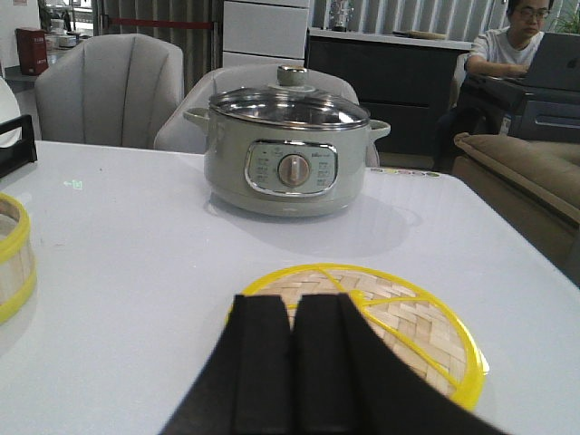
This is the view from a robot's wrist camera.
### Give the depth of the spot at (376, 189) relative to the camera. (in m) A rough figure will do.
0.79

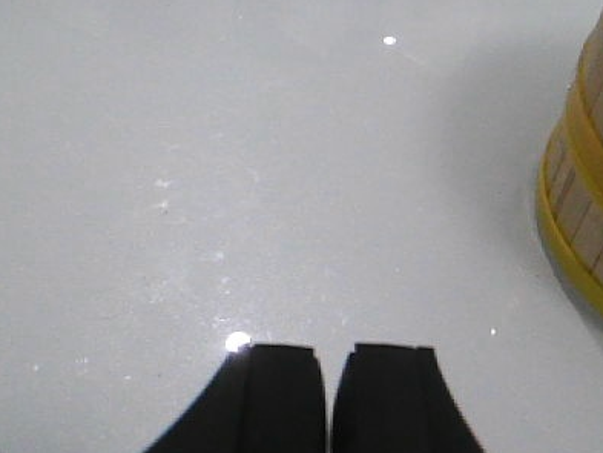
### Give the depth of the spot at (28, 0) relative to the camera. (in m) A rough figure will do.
0.52

